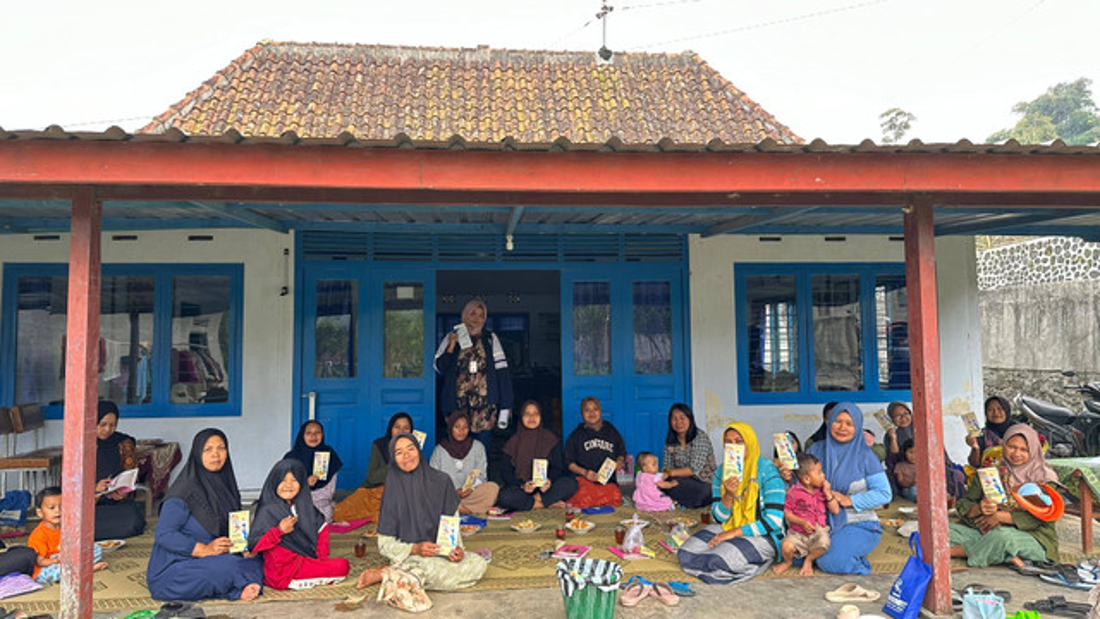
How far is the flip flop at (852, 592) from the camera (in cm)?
412.7
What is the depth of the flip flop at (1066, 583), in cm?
433.6
